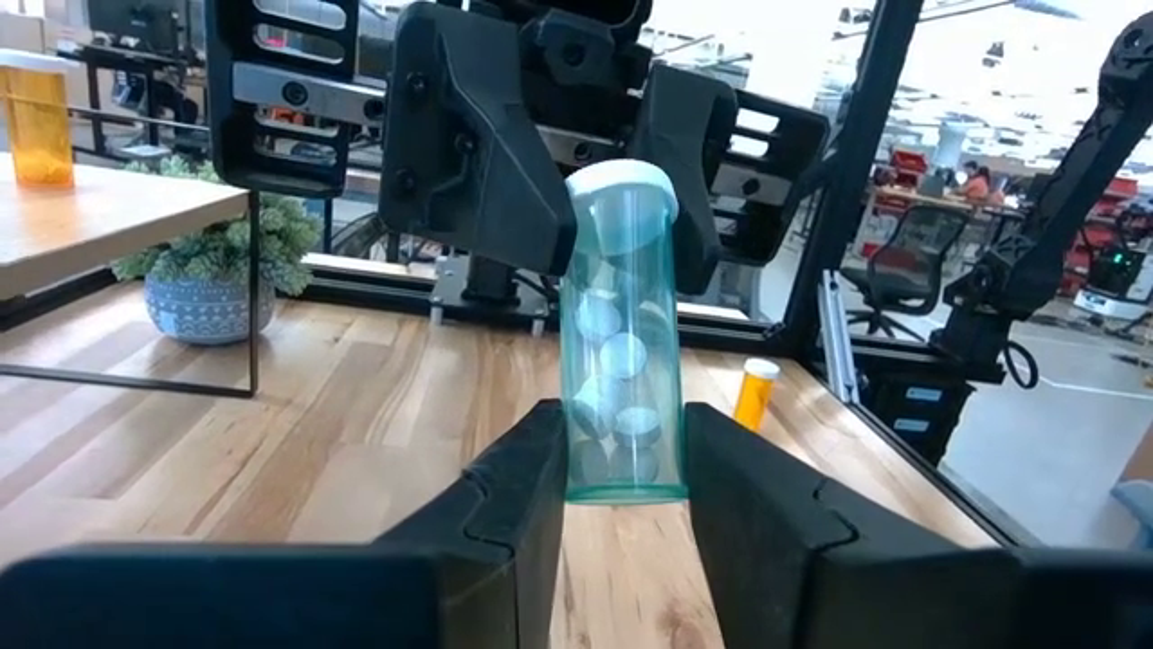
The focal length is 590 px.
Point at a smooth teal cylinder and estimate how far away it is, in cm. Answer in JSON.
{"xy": [618, 285], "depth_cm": 11.3}
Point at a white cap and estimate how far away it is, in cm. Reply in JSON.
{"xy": [762, 368], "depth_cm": 47.5}
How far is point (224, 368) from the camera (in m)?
0.447
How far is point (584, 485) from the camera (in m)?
0.105
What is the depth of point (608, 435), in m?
0.106
